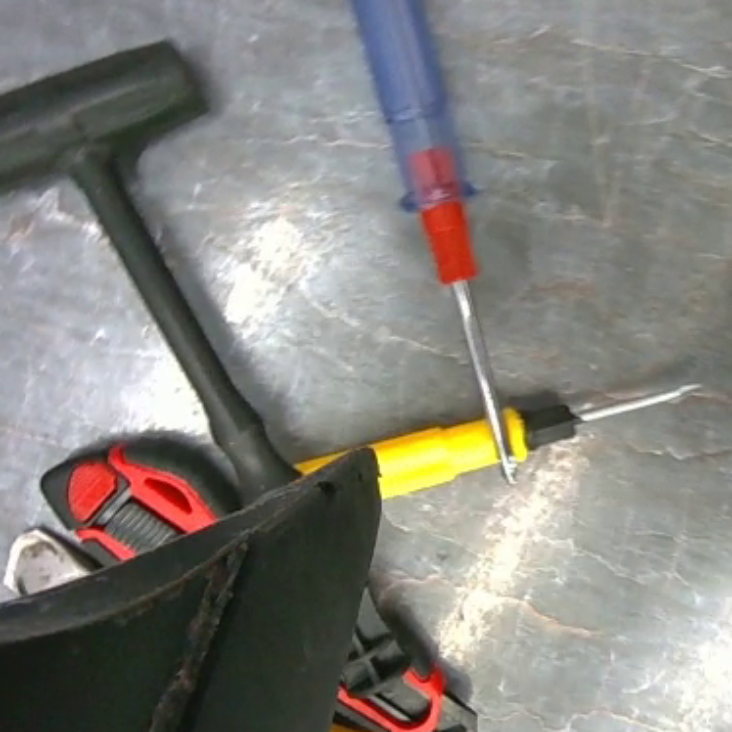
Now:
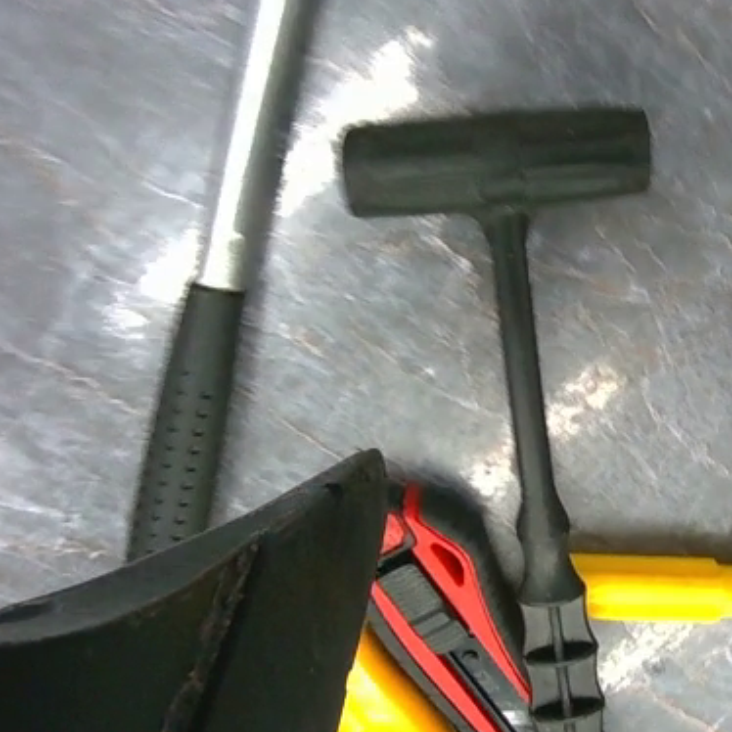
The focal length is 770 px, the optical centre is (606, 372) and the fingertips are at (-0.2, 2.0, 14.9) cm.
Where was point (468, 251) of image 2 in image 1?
[89, 215]
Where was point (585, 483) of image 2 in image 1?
[290, 393]
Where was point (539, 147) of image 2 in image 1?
[78, 91]
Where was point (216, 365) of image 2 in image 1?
out of view
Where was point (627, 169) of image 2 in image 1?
[165, 88]
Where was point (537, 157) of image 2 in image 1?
[80, 100]
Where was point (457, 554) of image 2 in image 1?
[173, 483]
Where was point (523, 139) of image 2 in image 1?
[61, 89]
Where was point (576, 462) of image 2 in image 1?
[273, 377]
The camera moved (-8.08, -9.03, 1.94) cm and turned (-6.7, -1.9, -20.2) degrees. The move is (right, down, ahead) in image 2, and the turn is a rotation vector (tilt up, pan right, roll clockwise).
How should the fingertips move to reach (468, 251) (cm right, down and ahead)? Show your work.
In image 1: (89, 215)
Lens distortion: small
With the camera's turn undone = (89, 215) rotated by (6.7, 1.9, 20.2) degrees = (206, -47)
Parallax in y = -47 − 251 = -298 px
Pixels from centre = -47 − 372 = -419 px
Depth = (focal length × move down − pixels from centre × move ahead) / parallax = (770 × (-9.03) − (-419) × 1.94) / (-298) = (-6953.1 − (-812.86)) / (-298) = -6140.24 / (-298) = 20.6 cm
Right of the camera = (x − centre x) × depth / focal length = (468 − 606) × 20.6 / 770 = -3.7 cm
Down from the camera = (y − centre y) × depth / focal length = (251 − 372) × 20.6 / 770 = -3.2 cm
Offset = (right, down, depth) − fingertips = (-3.7, -3.2, 20.6) − (-0.2, 2.0, 14.9) = (-3.5, -5.2, 5.7) cm
If I closed now, would that point be between the fingertips? no
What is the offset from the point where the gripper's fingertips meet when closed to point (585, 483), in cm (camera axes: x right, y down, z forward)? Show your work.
In image 1: (290, 393)
Lens distortion: small
With the camera's turn undone = (290, 393) rotated by (6.7, 1.9, 20.2) degrees = (343, 199)
Parallax in y = 199 − 483 = -284 px
Pixels from centre = 199 − 372 = -173 px
Depth = (focal length × move down − pixels from centre × move ahead) / parallax = (770 × (-9.03) − (-173) × 1.94) / (-284) = (-6953.1 − (-335.62)) / (-284) = -6617.48 / (-284) = 23.3 cm
Right of the camera = (x − centre x) × depth / focal length = (585 − 606) × 23.3 / 770 = -0.6 cm
Down from the camera = (y − centre y) × depth / focal length = (483 − 372) × 23.3 / 770 = 3.4 cm
Offset = (right, down, depth) − fingertips = (-0.6, 3.4, 23.3) − (-0.2, 2.0, 14.9) = (-0.4, 1.4, 8.4) cm
If I closed now, would that point be between the fingertips? no
